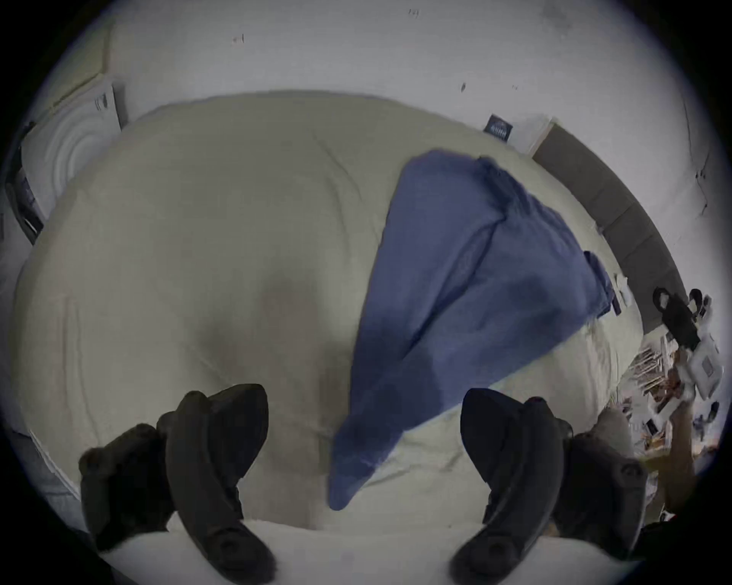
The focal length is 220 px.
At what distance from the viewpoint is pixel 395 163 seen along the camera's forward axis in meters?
0.289

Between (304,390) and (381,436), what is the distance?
2.29 inches

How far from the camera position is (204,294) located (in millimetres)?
138

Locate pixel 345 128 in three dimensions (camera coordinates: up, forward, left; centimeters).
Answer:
(31.1, 33.1, 3.9)

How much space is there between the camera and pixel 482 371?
0.514ft

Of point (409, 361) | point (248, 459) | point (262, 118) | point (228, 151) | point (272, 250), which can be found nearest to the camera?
point (248, 459)

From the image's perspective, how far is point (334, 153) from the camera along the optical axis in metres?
0.266

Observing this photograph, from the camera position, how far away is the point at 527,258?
0.245 metres

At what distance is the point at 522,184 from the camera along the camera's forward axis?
0.460 metres

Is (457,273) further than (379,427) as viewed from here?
Yes

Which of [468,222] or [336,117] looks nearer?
[468,222]

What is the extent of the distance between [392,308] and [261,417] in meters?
0.119

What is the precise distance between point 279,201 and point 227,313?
0.412 ft

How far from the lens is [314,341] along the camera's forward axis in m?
0.144

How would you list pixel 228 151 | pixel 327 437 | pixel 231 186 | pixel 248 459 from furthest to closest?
pixel 228 151 → pixel 231 186 → pixel 327 437 → pixel 248 459

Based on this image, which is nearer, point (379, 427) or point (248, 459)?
point (248, 459)

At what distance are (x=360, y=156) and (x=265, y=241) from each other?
203mm

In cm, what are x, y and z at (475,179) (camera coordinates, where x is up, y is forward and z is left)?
(19.7, 31.0, -18.7)

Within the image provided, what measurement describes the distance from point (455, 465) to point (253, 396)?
0.486ft

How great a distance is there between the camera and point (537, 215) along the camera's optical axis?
32.0cm

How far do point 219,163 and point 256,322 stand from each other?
23.9 centimetres

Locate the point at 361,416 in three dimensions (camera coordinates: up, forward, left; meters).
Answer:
(-0.079, 0.125, 0.003)

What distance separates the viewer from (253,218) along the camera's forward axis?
18.1 cm
